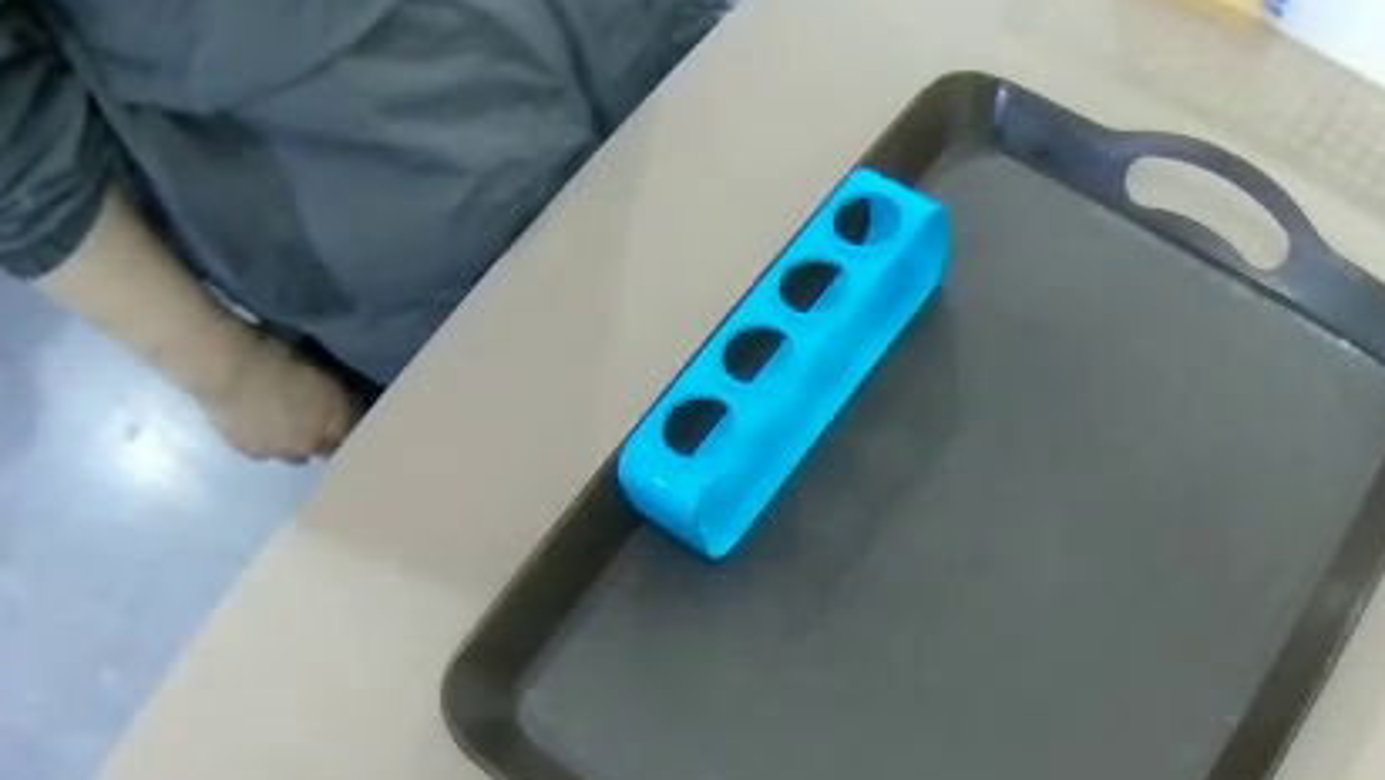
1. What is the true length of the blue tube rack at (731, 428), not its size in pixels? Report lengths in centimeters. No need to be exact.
17cm
